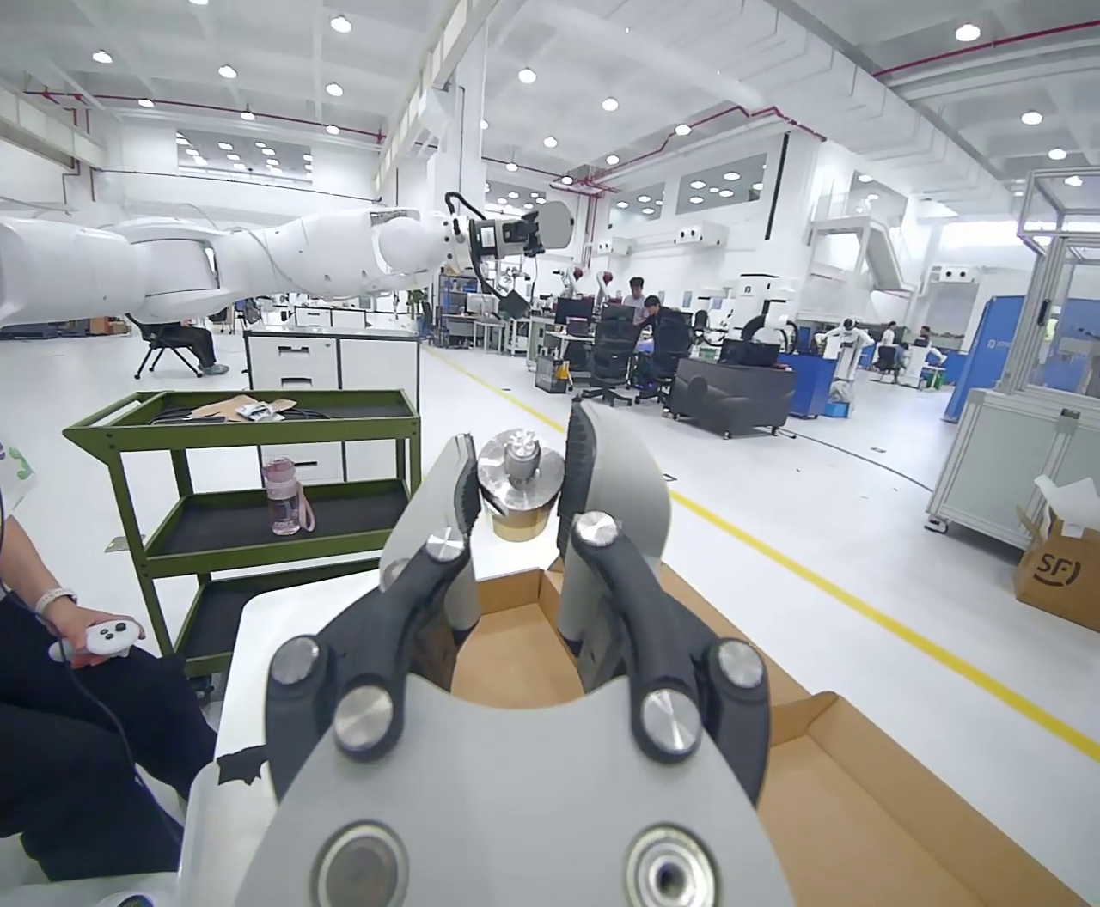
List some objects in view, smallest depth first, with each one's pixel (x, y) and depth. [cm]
- cardboard box: [851, 818], 36.0 cm
- green utility cart: [202, 535], 108.6 cm
- pink water bottle: [290, 511], 114.7 cm
- white drawer cabinet: [289, 363], 177.8 cm
- white drawer cabinet: [315, 463], 203.6 cm
- black office chair: [151, 334], 412.5 cm
- black office chair: [673, 337], 414.7 cm
- black office chair: [616, 336], 426.8 cm

